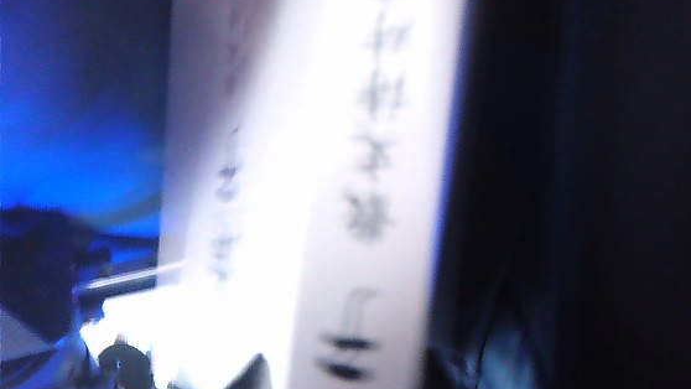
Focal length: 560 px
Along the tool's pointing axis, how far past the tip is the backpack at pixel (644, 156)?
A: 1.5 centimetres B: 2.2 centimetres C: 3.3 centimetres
C
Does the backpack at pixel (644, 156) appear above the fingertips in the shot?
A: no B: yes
B
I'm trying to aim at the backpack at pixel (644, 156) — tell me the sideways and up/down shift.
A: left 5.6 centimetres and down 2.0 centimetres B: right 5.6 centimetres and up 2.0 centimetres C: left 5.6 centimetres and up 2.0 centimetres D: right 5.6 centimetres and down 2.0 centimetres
B
